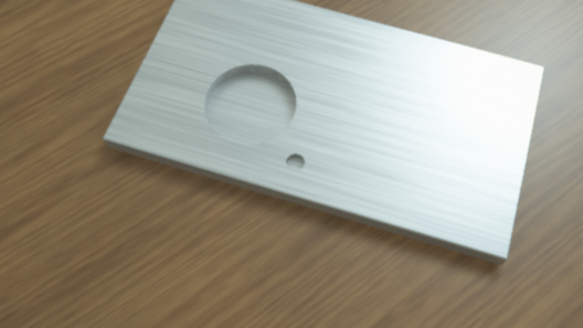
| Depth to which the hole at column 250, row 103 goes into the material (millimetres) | 6 |
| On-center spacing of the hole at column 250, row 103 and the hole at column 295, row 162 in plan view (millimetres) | 32 |
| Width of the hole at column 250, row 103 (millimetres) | 37 |
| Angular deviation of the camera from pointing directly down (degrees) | 24 |
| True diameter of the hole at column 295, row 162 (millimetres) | 7 |
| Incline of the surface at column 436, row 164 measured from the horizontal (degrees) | 0 |
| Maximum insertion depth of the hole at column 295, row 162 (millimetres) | 4 |
